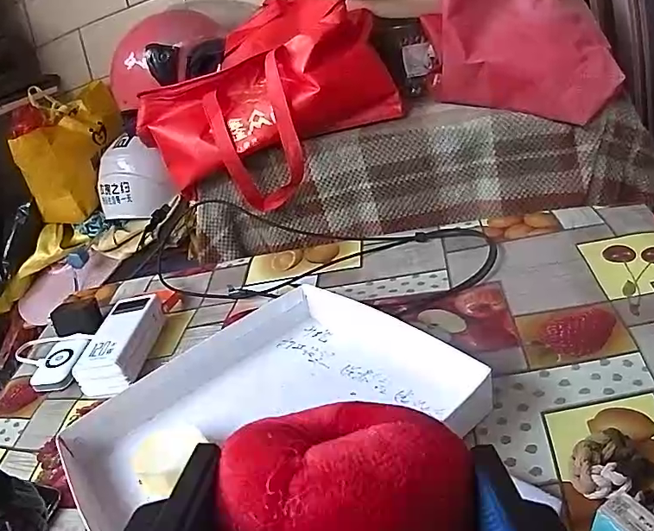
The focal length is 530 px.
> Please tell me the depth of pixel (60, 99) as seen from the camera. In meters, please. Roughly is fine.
1.07 m
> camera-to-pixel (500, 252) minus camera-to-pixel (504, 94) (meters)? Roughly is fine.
-0.09 m
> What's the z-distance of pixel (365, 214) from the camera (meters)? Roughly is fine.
0.82 m
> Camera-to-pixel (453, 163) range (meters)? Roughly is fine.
0.75 m
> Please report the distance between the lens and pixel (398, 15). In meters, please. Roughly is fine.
0.81 m
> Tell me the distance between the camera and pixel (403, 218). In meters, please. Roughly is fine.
0.81 m
